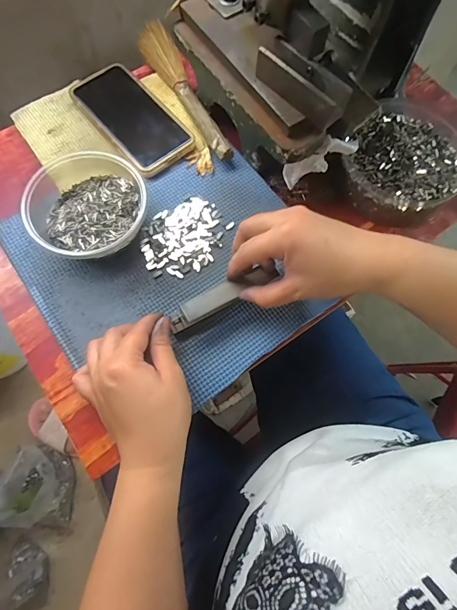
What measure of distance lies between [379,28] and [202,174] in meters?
0.23

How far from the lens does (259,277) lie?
0.34 metres

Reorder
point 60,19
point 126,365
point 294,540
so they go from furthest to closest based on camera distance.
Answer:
point 60,19 > point 126,365 > point 294,540

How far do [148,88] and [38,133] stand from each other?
0.14 m

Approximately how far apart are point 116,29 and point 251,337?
1.767 ft

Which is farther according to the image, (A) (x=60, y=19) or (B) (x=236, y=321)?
(A) (x=60, y=19)

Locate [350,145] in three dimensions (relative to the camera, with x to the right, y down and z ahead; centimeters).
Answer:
(12.5, -16.2, 35.9)

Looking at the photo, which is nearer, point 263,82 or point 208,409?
point 263,82

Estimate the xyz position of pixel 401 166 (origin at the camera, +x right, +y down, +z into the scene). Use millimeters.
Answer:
(185, -149, 377)

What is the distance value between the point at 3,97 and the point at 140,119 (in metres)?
0.33

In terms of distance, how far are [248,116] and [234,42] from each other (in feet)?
0.26

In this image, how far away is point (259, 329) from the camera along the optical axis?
34.9 centimetres

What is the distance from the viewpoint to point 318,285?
0.28 m

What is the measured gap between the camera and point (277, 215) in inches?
11.56

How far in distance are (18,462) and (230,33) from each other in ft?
3.16

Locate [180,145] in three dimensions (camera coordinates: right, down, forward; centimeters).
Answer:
(-5.4, -18.0, 39.9)

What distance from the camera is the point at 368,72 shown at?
1.392ft

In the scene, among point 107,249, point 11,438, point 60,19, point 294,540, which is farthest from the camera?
point 11,438

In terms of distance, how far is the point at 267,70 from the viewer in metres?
0.33

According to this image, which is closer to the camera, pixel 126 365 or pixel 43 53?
pixel 126 365

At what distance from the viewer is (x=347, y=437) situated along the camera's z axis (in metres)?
0.37

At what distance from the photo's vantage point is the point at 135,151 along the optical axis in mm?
394

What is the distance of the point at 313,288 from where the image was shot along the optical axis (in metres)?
0.28
